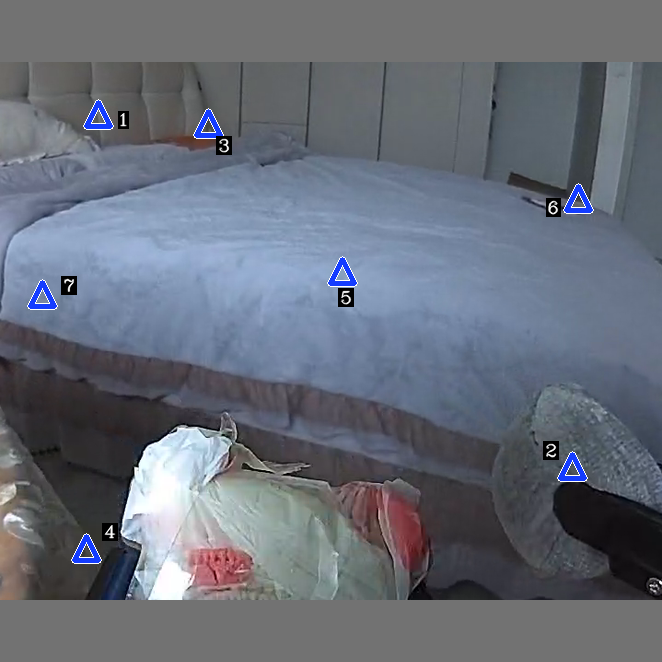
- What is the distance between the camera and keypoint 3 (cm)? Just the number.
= 278.8
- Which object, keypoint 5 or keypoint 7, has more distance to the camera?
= keypoint 7
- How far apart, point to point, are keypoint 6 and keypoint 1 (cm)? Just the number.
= 318.3
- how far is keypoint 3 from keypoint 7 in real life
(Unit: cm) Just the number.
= 211.4
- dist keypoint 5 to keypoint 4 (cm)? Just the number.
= 56.2
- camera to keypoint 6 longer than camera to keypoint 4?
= yes
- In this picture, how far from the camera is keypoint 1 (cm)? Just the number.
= 202.4
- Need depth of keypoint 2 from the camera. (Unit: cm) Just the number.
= 13.2
